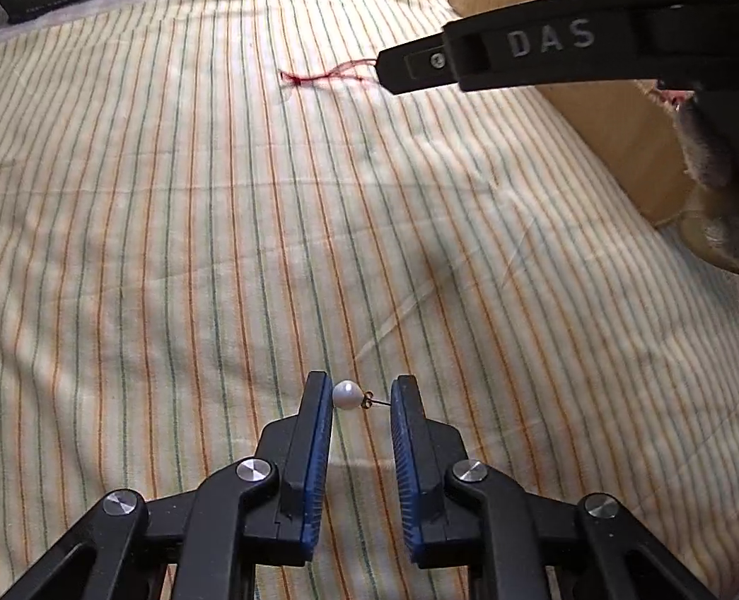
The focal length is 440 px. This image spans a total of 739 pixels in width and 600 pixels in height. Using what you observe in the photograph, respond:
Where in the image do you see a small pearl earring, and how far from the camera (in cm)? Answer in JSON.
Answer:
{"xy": [348, 394], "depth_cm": 13.5}

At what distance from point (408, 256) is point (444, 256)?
0.62 inches

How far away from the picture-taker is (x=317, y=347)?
0.506 feet

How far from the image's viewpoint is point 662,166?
0.195m

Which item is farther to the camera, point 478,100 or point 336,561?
point 478,100

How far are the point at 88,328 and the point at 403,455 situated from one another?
0.125 metres

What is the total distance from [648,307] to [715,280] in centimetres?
8.1

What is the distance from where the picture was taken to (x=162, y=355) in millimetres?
142

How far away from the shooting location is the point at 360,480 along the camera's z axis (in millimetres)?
136

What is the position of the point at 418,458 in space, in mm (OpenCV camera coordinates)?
(10, 33, 85)

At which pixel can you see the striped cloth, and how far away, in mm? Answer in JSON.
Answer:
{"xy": [74, 255], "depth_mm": 149}

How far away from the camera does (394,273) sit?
172mm

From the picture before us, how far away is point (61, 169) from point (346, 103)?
151mm

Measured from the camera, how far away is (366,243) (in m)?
0.176

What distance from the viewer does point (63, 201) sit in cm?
15.8

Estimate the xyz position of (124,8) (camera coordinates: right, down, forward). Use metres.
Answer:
(-0.184, -0.217, 0.235)

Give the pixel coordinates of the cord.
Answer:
[318, 75]

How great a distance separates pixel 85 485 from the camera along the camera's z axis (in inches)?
4.50

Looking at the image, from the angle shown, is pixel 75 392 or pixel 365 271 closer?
pixel 75 392
